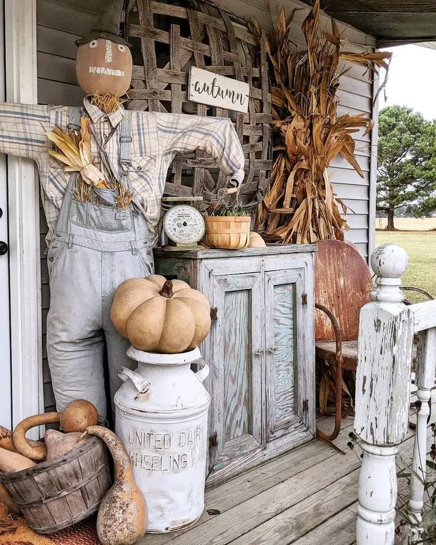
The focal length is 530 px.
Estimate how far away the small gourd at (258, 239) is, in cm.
283.8
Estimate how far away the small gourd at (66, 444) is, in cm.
208.8
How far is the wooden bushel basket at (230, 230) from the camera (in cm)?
253.5
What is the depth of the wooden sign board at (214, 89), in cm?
307.4
